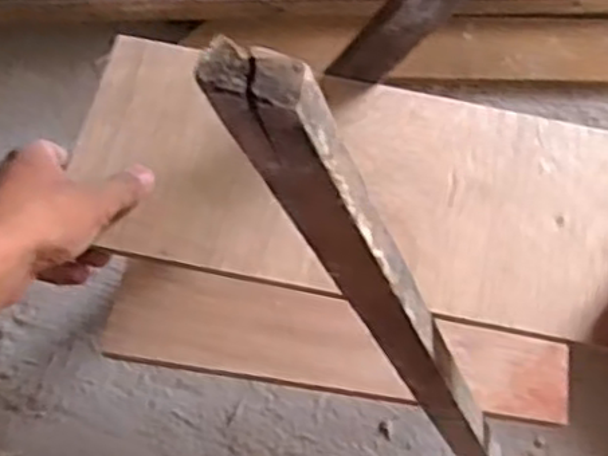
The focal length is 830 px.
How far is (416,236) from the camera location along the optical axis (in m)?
0.517

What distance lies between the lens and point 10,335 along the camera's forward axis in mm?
842

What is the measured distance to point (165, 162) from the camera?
532mm

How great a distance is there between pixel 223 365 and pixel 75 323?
236mm

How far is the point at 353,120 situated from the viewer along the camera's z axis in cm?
55.3

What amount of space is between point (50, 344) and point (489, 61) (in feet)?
1.868

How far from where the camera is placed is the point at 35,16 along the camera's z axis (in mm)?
983

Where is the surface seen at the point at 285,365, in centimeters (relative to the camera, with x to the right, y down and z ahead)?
(-1.5, 11.4, 68.8)

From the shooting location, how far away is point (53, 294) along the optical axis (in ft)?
2.812

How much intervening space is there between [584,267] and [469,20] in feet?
1.742

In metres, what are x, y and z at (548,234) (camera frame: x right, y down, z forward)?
(0.155, 0.004, 0.520)

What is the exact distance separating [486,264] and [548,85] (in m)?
0.515

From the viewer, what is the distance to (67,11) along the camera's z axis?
38.04 inches

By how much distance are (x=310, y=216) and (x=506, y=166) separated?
0.743 feet

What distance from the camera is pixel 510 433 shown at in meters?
0.802

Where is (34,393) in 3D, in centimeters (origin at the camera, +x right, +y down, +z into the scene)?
(-26.0, 16.1, 82.1)

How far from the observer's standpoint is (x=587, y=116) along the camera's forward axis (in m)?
0.945
